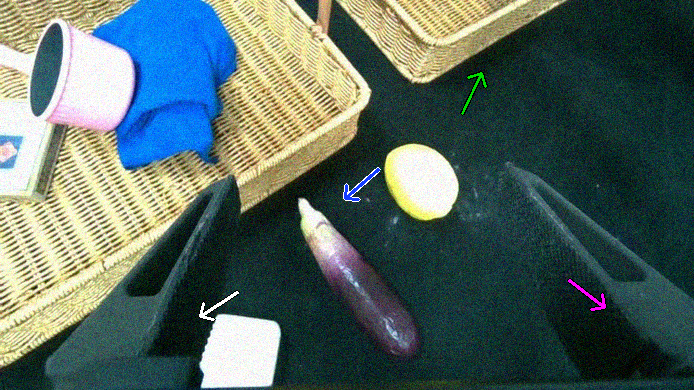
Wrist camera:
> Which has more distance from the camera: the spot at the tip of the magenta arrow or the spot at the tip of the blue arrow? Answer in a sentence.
Out of the spot at the tip of the blue arrow and the spot at the tip of the magenta arrow, the one further from the camera is the spot at the tip of the blue arrow.
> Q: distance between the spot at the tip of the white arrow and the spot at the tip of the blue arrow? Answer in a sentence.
The spot at the tip of the white arrow and the spot at the tip of the blue arrow sit about 28.4 centimetres from each other.
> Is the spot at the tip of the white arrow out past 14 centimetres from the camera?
no
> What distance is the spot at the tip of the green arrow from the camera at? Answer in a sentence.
Along the camera's viewing axis, the spot at the tip of the green arrow is 45.8 centimetres out.
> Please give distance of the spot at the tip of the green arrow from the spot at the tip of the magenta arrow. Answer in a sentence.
The distance from the spot at the tip of the green arrow to the spot at the tip of the magenta arrow is 44.2 centimetres.
